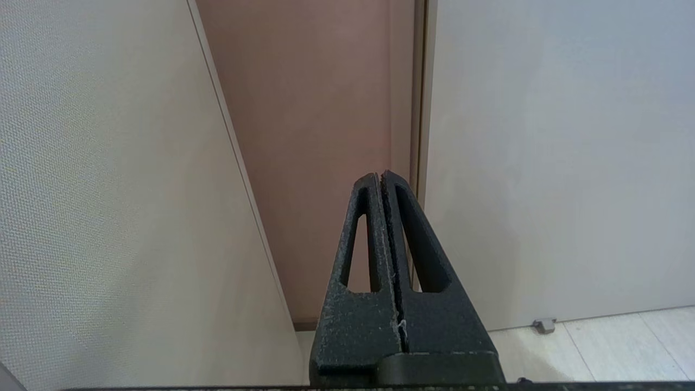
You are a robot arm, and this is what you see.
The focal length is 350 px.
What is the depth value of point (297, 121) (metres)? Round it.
about 0.60 metres

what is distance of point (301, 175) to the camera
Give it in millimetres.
about 660 millimetres

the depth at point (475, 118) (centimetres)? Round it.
about 54 centimetres

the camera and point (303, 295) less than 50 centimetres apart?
no

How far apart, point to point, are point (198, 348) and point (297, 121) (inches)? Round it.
about 15 inches

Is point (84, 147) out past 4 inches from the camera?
yes

